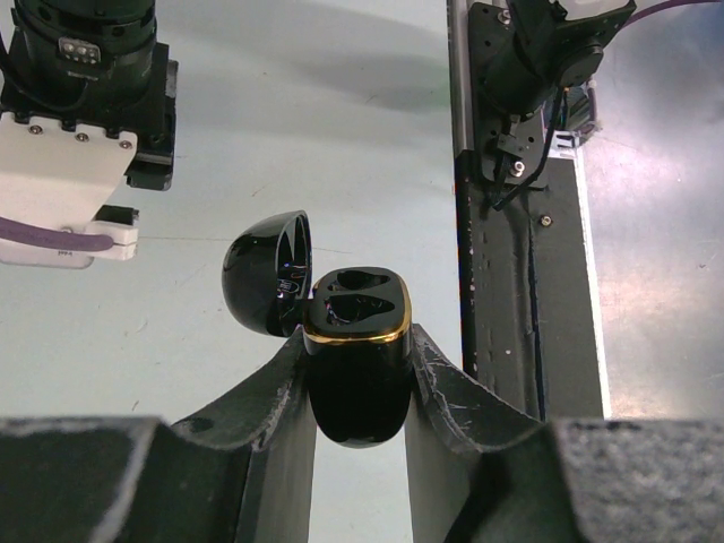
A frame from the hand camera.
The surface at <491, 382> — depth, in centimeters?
39.5
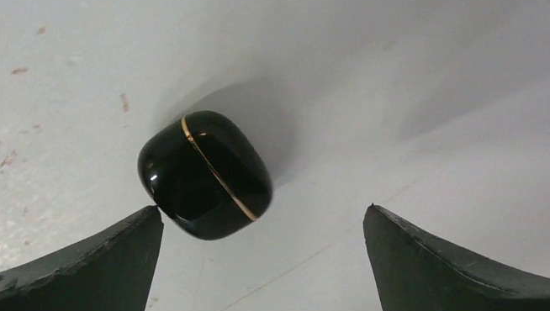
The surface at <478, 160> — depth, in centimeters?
18.3
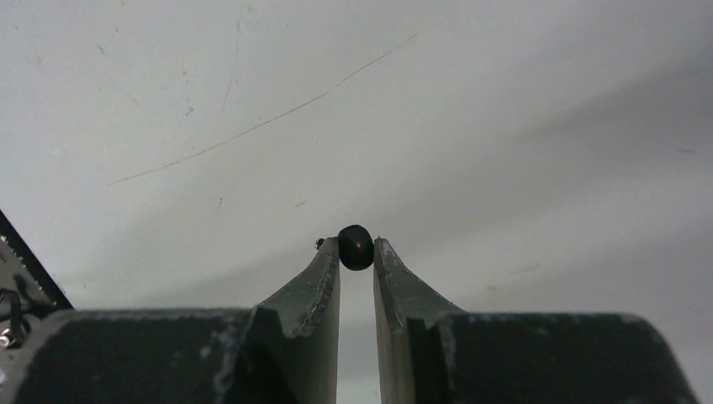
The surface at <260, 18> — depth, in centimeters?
24.1
